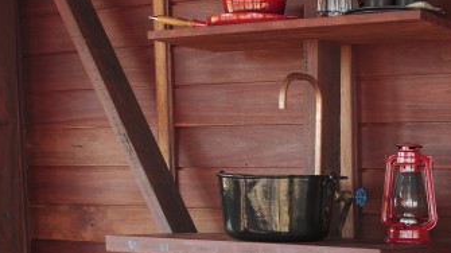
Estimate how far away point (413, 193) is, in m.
3.041
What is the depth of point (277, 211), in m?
2.996
